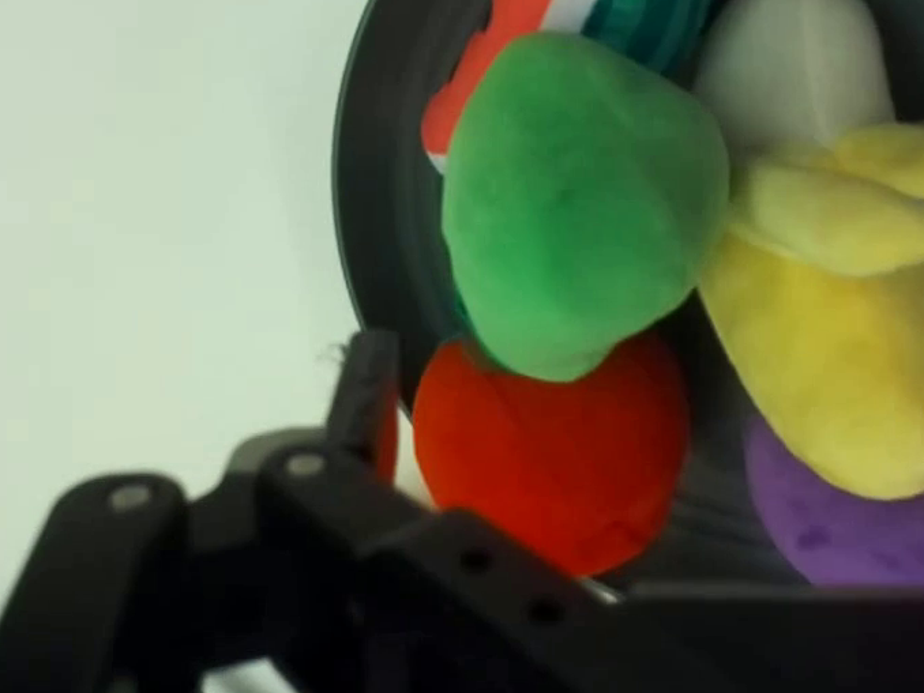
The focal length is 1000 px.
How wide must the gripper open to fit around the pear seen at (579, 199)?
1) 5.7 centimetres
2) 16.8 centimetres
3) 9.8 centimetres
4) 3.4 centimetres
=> 1) 5.7 centimetres
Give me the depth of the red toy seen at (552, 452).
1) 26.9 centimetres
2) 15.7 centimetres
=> 1) 26.9 centimetres
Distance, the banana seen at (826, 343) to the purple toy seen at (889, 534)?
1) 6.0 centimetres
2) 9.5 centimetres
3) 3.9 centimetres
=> 1) 6.0 centimetres
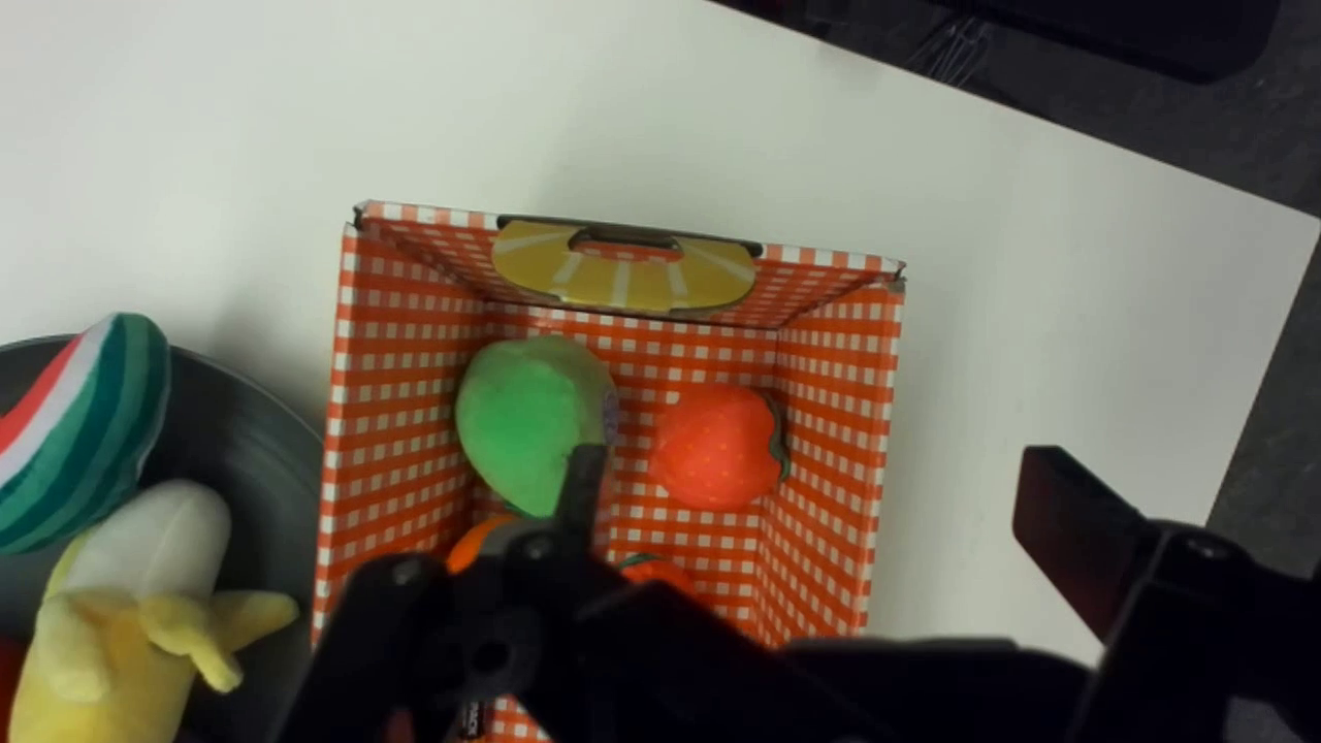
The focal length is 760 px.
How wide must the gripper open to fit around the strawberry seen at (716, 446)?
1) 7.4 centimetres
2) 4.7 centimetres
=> 2) 4.7 centimetres
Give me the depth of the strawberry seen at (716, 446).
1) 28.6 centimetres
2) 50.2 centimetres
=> 1) 28.6 centimetres
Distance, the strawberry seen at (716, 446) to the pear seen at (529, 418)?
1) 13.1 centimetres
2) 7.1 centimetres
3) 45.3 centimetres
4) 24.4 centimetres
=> 2) 7.1 centimetres
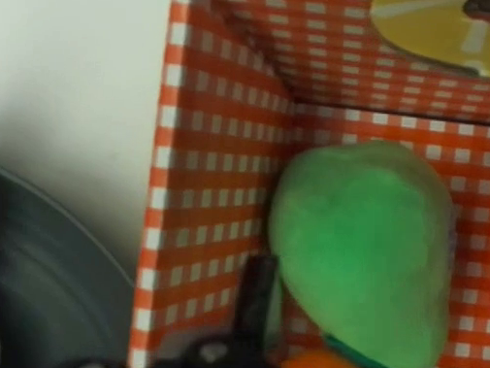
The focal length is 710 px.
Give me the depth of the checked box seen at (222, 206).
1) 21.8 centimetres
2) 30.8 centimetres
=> 1) 21.8 centimetres
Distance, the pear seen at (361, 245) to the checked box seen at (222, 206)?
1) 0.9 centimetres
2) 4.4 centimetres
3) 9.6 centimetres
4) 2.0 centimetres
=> 2) 4.4 centimetres
